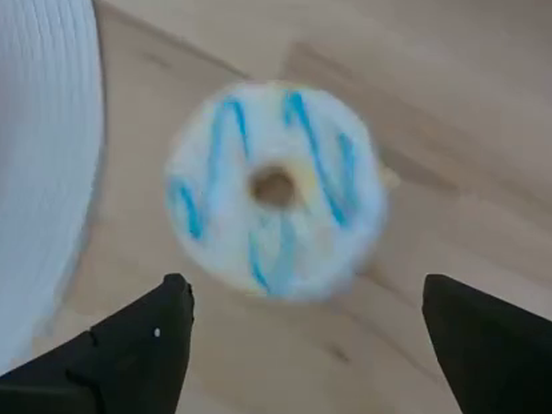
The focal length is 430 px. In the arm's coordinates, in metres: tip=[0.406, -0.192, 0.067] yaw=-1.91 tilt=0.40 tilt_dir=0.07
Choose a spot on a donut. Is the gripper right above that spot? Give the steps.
Donut: pixel (276, 191)
Spot straight below the gripper: (318, 269)
Error right in the image ~ -0.015 m
Error up in the image ~ 0.029 m
Image right, in the arm's axes = (cos(yaw), sin(yaw)) = (cos(-1.91), sin(-1.91)) = (-0.333, -0.943)
Image up, in the arm's axes = (-sin(yaw), cos(yaw)) = (0.943, -0.333)
Move = error right * image right + error up * image up = -0.015 * (-0.333, -0.943) + 0.029 * (0.943, -0.333) = (0.032, 0.004) m
Goal = tip + move = (0.406, -0.192) + (0.032, 0.004) = (0.438, -0.188) m
Distance to move = sqrt(0.032**2 + 0.004**2) = 0.032 m
Lined up (within 0.02 m)? 0.032 >= 0.02, so no
